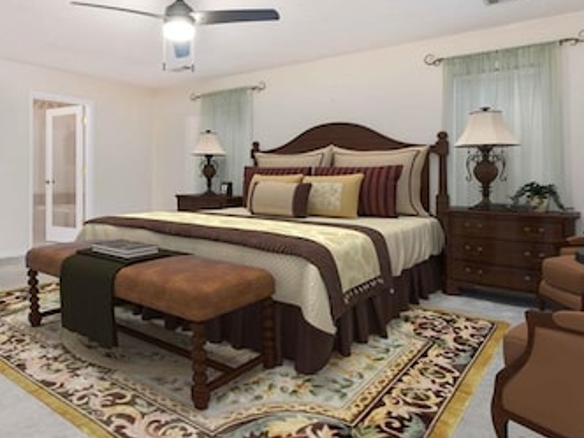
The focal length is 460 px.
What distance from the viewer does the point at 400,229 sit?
11.7 ft

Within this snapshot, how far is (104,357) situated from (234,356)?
0.74 m

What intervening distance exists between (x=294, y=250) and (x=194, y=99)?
4.45 m

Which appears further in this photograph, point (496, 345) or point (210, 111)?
point (210, 111)

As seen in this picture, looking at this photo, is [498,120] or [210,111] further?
[210,111]

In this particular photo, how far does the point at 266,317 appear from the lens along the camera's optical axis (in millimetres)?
2517

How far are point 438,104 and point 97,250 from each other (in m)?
3.46

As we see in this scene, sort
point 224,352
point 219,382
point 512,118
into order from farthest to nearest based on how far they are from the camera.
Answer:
point 512,118
point 224,352
point 219,382

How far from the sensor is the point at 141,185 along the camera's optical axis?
6776mm

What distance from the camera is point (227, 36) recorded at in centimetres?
418

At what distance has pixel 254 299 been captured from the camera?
239 centimetres

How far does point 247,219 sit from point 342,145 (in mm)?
1820

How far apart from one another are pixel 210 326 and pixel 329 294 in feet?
2.80

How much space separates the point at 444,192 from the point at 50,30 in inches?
156

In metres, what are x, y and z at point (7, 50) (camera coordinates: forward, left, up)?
(4.45, 3.12, 1.85)

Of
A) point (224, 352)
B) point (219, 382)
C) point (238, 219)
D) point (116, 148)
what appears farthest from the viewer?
point (116, 148)

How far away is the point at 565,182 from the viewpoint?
408 centimetres

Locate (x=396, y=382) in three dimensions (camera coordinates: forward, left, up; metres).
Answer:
(2.49, -0.50, -0.80)

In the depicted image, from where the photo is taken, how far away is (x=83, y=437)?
1.85 metres

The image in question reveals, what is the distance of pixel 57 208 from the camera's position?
661 cm

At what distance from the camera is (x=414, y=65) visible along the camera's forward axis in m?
4.65

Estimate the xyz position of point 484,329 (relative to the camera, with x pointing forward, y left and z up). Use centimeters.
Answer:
(331, -123, -70)

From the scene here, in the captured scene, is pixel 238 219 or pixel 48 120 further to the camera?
pixel 48 120
